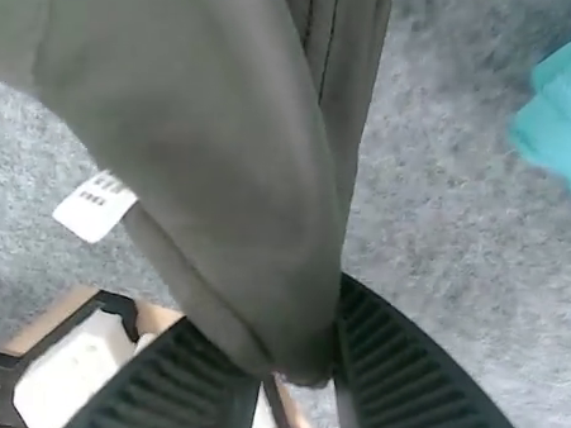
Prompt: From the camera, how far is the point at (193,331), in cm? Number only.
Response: 10.9

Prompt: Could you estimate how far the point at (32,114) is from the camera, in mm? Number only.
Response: 205

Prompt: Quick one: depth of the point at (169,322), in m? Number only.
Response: 0.246

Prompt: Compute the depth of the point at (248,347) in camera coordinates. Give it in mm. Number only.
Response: 109

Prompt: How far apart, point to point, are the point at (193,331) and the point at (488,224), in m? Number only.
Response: 0.133

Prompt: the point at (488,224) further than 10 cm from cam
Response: Yep

